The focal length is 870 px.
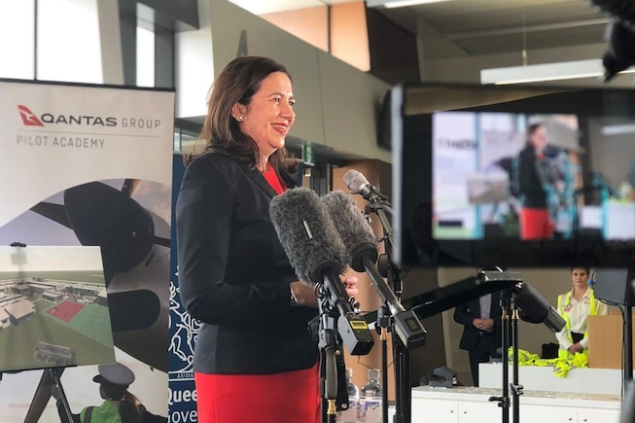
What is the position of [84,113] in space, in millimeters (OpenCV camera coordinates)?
(-963, -405, 3589)

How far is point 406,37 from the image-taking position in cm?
889

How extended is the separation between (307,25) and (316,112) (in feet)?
3.53

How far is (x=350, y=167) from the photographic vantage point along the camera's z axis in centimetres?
799

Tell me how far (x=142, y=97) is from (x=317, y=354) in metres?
2.05

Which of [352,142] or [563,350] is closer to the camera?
[563,350]

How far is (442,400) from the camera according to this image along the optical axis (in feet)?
17.1

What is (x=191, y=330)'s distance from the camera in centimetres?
444

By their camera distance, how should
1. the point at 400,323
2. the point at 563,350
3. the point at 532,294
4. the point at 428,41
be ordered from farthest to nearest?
the point at 428,41 > the point at 563,350 > the point at 532,294 > the point at 400,323

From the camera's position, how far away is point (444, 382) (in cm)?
544

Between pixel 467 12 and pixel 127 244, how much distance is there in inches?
236

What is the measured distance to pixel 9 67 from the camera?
13.8 ft

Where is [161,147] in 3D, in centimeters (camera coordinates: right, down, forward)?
(-66, -27, 370)

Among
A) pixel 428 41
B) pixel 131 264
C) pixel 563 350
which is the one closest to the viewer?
pixel 131 264

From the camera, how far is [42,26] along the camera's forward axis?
4.48 metres

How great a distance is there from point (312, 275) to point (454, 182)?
1138mm

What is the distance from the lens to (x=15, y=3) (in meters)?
4.39

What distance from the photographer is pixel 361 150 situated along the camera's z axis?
25.3 feet

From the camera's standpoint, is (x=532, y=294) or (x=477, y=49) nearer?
(x=532, y=294)

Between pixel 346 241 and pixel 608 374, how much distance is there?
3.72 m

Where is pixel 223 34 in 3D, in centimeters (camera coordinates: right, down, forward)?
(-63, -119, 587)

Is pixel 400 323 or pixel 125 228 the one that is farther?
pixel 125 228

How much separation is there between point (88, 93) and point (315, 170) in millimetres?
4261
